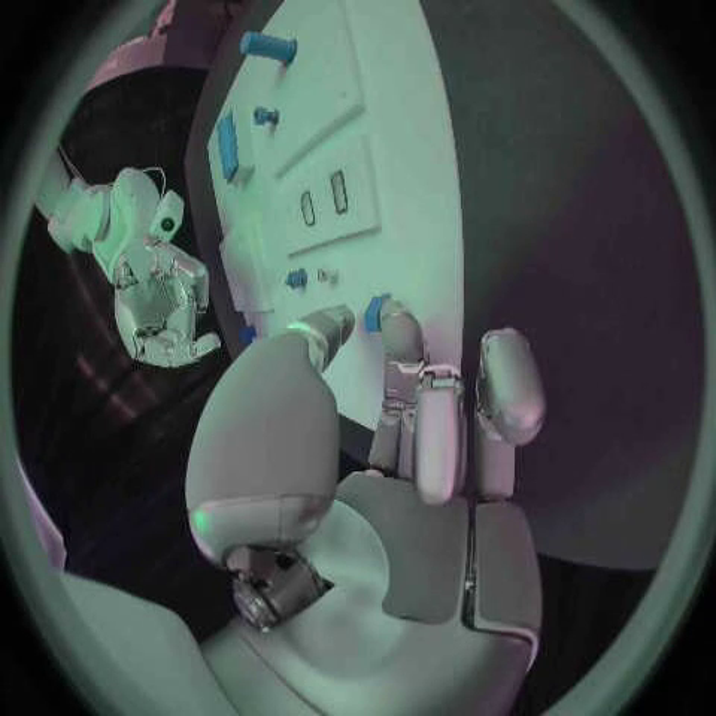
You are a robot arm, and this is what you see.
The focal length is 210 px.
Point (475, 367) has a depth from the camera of 0.122 m.
